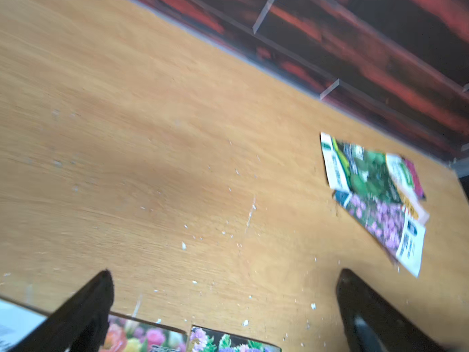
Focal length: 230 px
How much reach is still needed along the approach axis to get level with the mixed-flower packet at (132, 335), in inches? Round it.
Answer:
2 inches
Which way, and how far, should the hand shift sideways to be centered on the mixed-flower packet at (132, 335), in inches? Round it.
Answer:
3 inches left
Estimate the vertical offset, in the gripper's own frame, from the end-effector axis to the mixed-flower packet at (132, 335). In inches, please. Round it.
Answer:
6 inches down
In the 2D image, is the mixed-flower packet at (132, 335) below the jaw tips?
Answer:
yes
